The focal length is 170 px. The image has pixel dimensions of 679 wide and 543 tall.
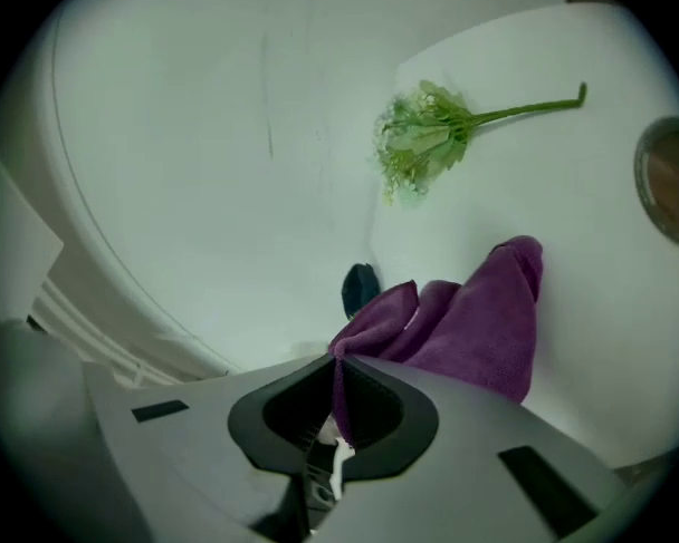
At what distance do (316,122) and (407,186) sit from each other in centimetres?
32.2

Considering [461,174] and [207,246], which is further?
[207,246]

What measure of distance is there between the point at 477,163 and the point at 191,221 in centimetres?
80.4

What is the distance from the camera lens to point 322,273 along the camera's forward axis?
2.440 ft

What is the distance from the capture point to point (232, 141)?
0.351 metres

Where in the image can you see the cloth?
[472, 323]

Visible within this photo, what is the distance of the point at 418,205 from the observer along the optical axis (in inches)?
10.64

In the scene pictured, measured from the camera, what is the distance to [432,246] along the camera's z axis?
0.246 metres

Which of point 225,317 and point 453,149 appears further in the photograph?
point 225,317

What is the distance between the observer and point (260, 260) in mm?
667

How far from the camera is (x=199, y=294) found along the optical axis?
799 millimetres

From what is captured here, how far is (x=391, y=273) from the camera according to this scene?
0.415m

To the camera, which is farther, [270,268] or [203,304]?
[203,304]

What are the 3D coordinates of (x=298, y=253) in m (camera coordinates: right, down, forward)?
(-0.162, -0.071, 0.658)

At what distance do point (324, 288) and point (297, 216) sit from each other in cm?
38.8

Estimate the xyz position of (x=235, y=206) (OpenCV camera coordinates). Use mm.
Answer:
(-351, -216, 494)

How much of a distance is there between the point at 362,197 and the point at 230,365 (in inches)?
93.75

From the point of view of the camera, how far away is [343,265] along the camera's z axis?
71.6 cm
